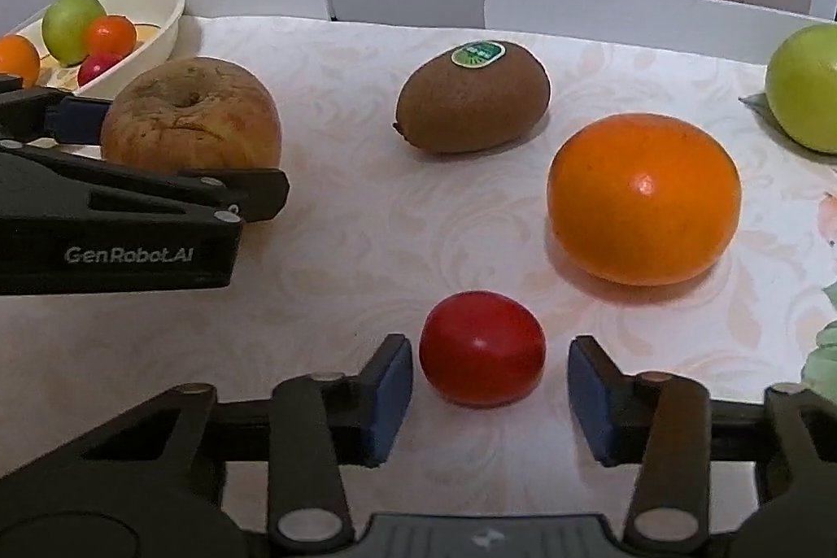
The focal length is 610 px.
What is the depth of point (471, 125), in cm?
23.3
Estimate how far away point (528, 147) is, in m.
0.250
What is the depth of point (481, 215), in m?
0.221
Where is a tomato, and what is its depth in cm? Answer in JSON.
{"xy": [481, 359], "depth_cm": 15.1}
